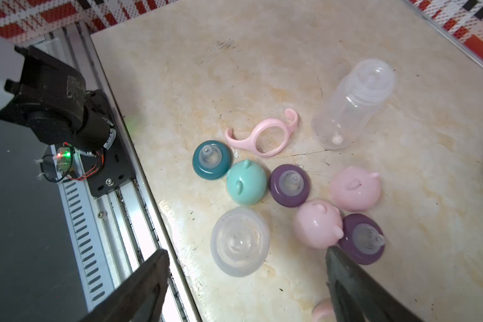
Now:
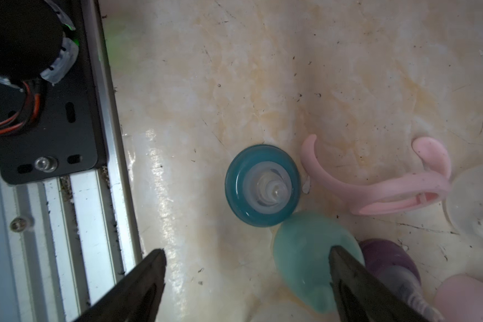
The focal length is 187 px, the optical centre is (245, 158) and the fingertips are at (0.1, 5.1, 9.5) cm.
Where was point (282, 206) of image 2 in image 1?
[219, 162]
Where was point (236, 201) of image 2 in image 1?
[200, 171]
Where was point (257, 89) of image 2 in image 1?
[199, 120]
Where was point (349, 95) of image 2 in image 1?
[245, 106]
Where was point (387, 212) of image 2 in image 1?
[279, 150]
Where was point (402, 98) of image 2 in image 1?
[273, 97]
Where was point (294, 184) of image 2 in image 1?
[224, 151]
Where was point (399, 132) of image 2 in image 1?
[277, 113]
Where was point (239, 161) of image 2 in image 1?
[195, 151]
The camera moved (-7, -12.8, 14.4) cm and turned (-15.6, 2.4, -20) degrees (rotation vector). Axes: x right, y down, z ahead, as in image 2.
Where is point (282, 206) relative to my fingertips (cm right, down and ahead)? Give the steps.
In image 1: (219, 162)
Lens distortion: small
With the camera's turn undone = (219, 162) rotated by (15.6, -2.4, 20) degrees = (219, 100)
Disparity in y = 100 - 206 = -106 px
Pixels from centre = 100 - 158 = -58 px
Depth = (focal length * move down - pixels from centre * move ahead) / disparity = (187 * (-12.8) - (-58) * 14.4) / (-106) = (-2393.6 - (-835.2)) / (-106) = -1558.4 / (-106) = 14.7 cm
Right of the camera ~ 2.9 cm
Down from the camera ~ 3.5 cm
Offset = (right, down, depth) - fingertips = (2.9, 3.5, 14.7) - (0.1, 5.1, 9.5) = (2.8, -1.6, 5.2) cm
Between the fingers? no
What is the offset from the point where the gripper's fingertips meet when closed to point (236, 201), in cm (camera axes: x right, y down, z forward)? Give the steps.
In image 1: (200, 171)
Lens distortion: small
With the camera's turn undone = (200, 171) rotated by (15.6, -2.4, 20) degrees = (198, 102)
Disparity in y = 102 - 201 = -99 px
Pixels from centre = 102 - 158 = -56 px
Depth = (focal length * move down - pixels from centre * move ahead) / disparity = (187 * (-12.8) - (-56) * 14.4) / (-99) = (-2393.6 - (-806.4)) / (-99) = -1587.2 / (-99) = 16.0 cm
Right of the camera ~ -0.8 cm
Down from the camera ~ 3.4 cm
Offset = (right, down, depth) - fingertips = (-0.8, 3.4, 16.0) - (0.1, 5.1, 9.5) = (-0.9, -1.7, 6.5) cm
Between the fingers? no
